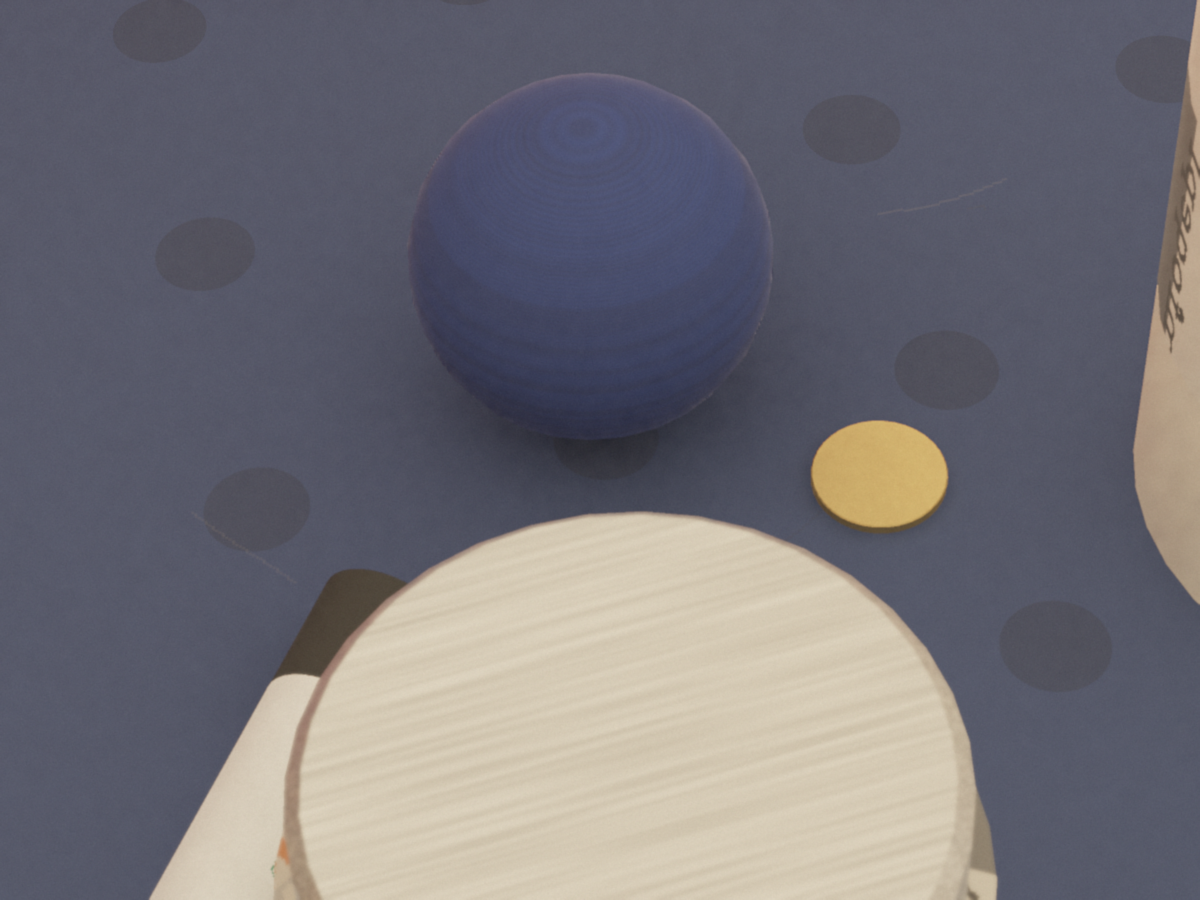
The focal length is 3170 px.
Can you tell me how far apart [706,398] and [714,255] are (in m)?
0.031

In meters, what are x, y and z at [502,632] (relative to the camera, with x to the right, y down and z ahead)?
(-0.011, 0.020, 0.353)

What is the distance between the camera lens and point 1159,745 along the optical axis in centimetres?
46.5

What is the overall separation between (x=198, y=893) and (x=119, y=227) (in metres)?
0.149

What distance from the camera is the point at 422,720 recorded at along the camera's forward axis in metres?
0.346

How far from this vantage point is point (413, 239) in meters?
0.484

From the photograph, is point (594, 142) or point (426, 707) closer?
point (426, 707)

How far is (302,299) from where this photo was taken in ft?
1.730

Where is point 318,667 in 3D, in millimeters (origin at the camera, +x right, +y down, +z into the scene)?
(-40, 31, 454)

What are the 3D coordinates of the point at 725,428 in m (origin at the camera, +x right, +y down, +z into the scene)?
(0.020, -0.003, 0.506)

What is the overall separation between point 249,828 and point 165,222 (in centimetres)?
13.9

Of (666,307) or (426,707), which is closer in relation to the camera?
(426,707)

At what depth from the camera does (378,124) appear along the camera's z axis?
552mm

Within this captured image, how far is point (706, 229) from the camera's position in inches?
18.49

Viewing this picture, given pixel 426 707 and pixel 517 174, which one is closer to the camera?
pixel 426 707

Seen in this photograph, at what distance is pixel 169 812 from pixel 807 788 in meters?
0.153

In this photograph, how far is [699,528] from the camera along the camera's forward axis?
361 mm

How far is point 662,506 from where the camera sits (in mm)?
497

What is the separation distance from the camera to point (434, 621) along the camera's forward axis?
0.354m

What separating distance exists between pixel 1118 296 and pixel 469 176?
116 millimetres

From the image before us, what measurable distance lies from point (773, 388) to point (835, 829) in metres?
0.183
